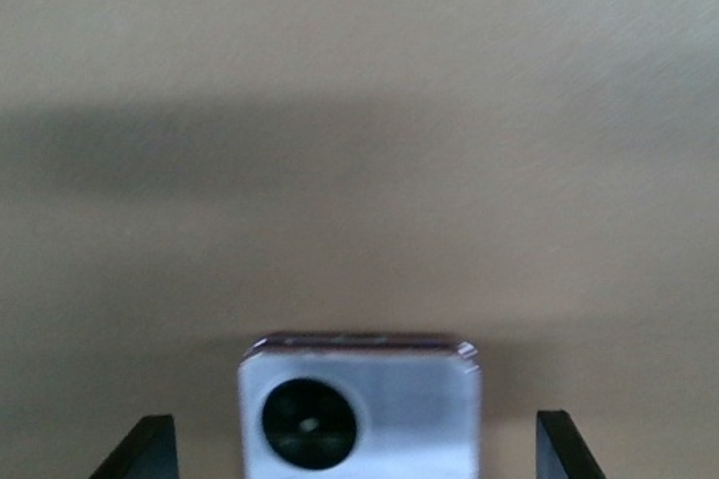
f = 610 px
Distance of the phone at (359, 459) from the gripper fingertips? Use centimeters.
Close to 3.5 cm.
